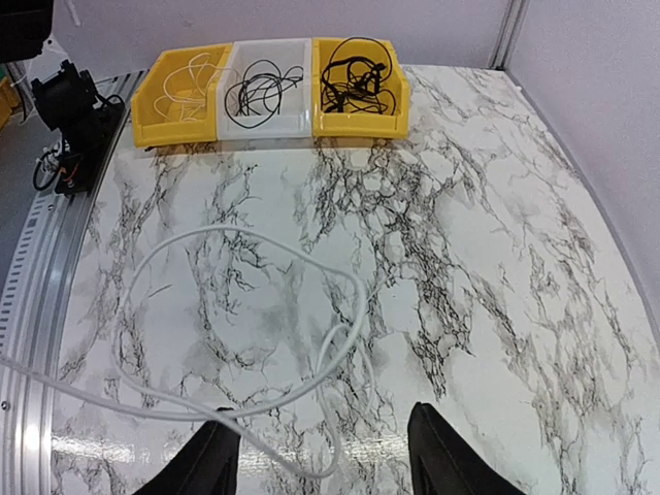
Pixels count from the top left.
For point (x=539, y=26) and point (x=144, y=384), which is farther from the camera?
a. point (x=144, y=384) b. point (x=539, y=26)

b. point (x=539, y=26)

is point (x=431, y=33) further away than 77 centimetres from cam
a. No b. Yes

a. No

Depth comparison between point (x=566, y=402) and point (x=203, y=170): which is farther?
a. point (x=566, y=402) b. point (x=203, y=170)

b. point (x=203, y=170)

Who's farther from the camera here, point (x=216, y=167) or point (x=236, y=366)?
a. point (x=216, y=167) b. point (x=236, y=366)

a. point (x=216, y=167)

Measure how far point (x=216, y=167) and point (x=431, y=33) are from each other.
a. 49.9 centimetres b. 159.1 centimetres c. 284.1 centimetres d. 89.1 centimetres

a. 49.9 centimetres

